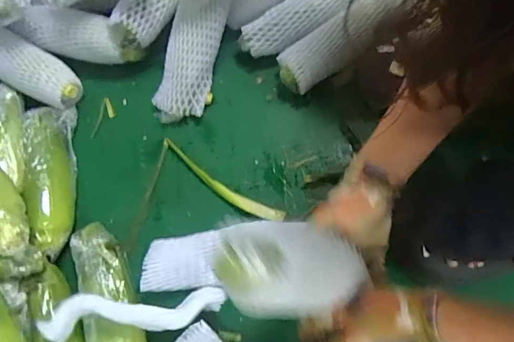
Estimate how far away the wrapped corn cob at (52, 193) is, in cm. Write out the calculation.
Edges: (49, 108), (49, 260)
Real span: about 21.0 cm
Apparent span = 260 - 108 = 152 px
Focal length: about 410 px
Distance = focal length * real span / apparent span = 410 * 21.0 / 152 = 56.6 cm
